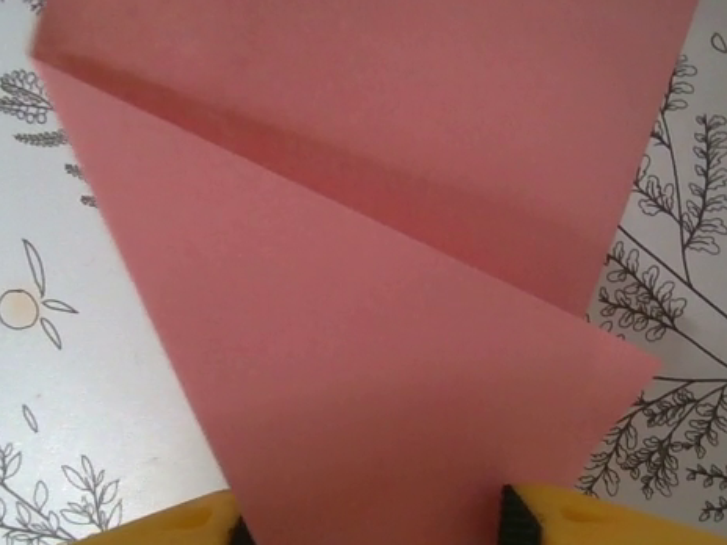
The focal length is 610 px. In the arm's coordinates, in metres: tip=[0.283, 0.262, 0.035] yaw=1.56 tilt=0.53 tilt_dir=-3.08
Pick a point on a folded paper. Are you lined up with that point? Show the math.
Folded paper: pixel (373, 220)
Going straight down, the gripper lands at: (385, 508)
Error right in the image ≈ 0.000 m
Error up in the image ≈ 0.046 m
Image right, in the arm's axes = (cos(yaw), sin(yaw)) = (cos(1.56), sin(1.56)) = (0.011, 1.000)
Image up, in the arm's axes = (-sin(yaw), cos(yaw)) = (-1.000, 0.011)
Move = error right × image right + error up × image up = 0.000 × (0.011, 1.000) + 0.046 × (-1.000, 0.011) = (-0.046, 0.001) m
Goal = tip + move = (0.283, 0.262) + (-0.046, 0.001) = (0.237, 0.263) m
Distance to move = √((-0.046)² + 0.001²) = 0.046 m
Lined up (within 0.02 m)? 0.046 ≥ 0.02, so no
